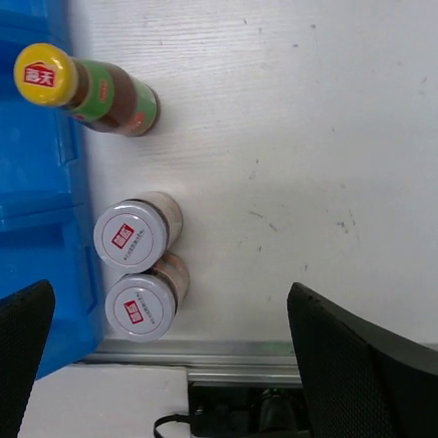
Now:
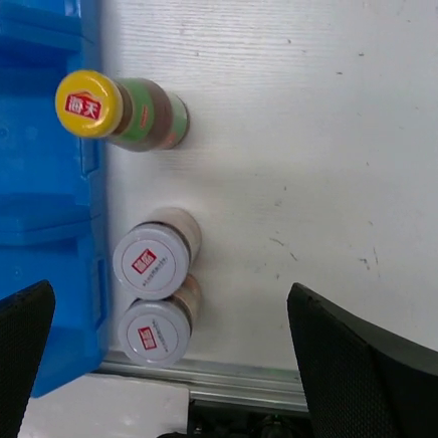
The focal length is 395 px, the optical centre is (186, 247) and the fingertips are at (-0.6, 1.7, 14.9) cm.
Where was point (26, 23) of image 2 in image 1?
out of view
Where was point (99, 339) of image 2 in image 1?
[92, 324]
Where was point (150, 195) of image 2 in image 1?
[129, 181]
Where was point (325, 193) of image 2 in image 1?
[296, 162]
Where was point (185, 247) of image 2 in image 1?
[161, 220]
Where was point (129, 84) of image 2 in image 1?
[87, 62]
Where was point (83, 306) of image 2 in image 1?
[74, 294]
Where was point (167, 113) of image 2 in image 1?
[129, 91]
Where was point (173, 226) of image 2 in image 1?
[149, 202]
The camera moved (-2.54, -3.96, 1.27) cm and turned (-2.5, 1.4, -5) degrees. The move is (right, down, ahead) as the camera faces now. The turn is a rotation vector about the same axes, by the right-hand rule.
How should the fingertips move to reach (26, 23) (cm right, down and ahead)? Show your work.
Same point in image 1: out of view, so can't triangulate
Estimated depth ≈ 28.0 cm
Right of the camera ≈ -11.5 cm
Down from the camera ≈ -16.1 cm
Offset = (right, down, depth) − fingertips = (-11.5, -16.1, 28.0) − (-0.6, 1.7, 14.9) = (-10.9, -17.8, 13.1) cm
Between the fingers? no
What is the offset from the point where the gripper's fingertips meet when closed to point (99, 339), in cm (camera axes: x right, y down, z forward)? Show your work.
Same point in image 1: (92, 324)
Lens distortion: small
Without the rotation = (92, 324) rotated by (2.5, -1.4, 5) degrees = (77, 298)
Disparity in y = 298 − 339 = -41 px
Pixels from centre = 298 − 247 = 51 px
Depth = (focal length × move down − pixels from centre × move ahead) ÷ disparity = (395 × (-3.96) − 51 × 1.27) ÷ (-41) = (-1564.2 − 64.77) ÷ (-41) = -1628.97 ÷ (-41) = 39.7 cm
Right of the camera = (x − centre x) × depth ÷ focal length = (99 − 186) × 39.7 ÷ 395 = -8.7 cm
Down from the camera = (y − centre y) × depth ÷ focal length = (339 − 247) × 39.7 ÷ 395 = 9.2 cm
Offset = (right, down, depth) − fingertips = (-8.7, 9.2, 39.7) − (-0.6, 1.7, 14.9) = (-8.1, 7.5, 24.8) cm
Between the fingers? no
